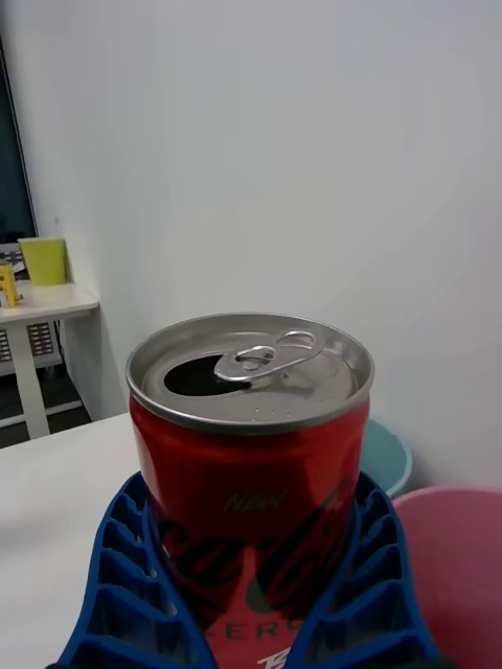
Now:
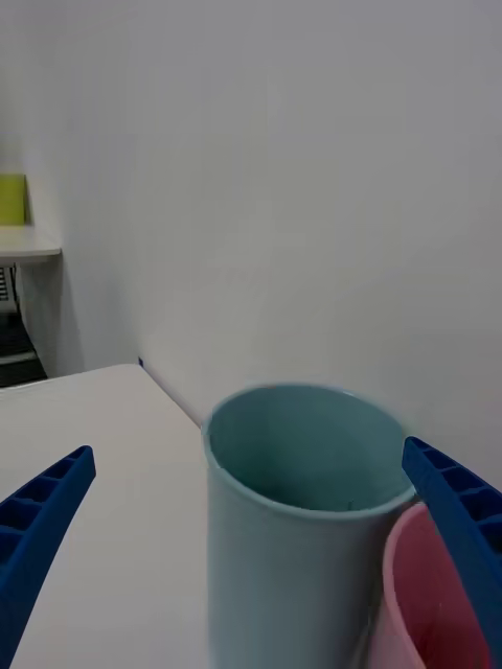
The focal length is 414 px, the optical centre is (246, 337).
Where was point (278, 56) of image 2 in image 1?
[264, 132]
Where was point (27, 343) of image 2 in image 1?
[73, 392]
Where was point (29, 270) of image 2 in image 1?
[72, 323]
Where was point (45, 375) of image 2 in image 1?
[90, 419]
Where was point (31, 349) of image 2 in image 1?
[77, 398]
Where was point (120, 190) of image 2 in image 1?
[146, 248]
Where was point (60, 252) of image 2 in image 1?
[98, 305]
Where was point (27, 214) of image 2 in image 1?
[68, 274]
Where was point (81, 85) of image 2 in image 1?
[108, 160]
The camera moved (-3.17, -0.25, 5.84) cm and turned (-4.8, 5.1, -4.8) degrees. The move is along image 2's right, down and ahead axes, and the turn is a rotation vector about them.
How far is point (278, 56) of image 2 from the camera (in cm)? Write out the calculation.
In image 1: (264, 132)
Lens distortion: small
Corrected for the turn = (264, 132) rotated by (4.8, -5.1, 4.8) degrees = (246, 88)
Disparity in x = 246 - 278 = -32 px
Pixels from centre = 246 - 246 = 0 px
Depth = (focal length * move right - pixels from centre * move ahead) / disparity = (414 * (-3.17) - 0 * 5.84) / (-32) = (-1312.38 - 0) / (-32) = -1312.38 / (-32) = 41.0 cm
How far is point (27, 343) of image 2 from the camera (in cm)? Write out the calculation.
In image 1: (73, 392)
Lens distortion: small
Corrected for the turn = (73, 392) rotated by (4.8, -5.1, 4.8) degrees = (26, 342)
Disparity in x = 26 - 27 = -1 px, too small to triangulate
Depth ~ 285.8 cm
